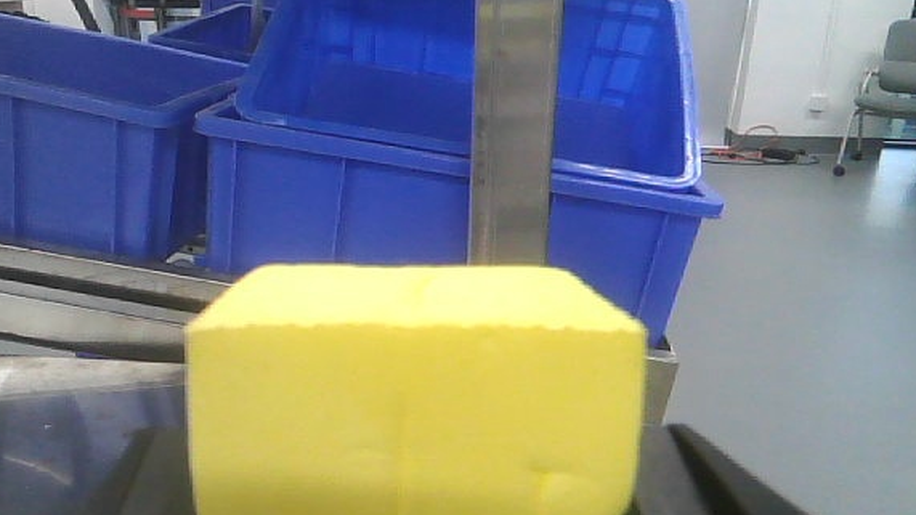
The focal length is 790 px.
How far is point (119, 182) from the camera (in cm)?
74.3
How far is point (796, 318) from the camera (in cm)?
277.0
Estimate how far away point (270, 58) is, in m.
0.762
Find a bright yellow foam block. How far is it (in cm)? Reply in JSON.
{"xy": [411, 390], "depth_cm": 8.7}
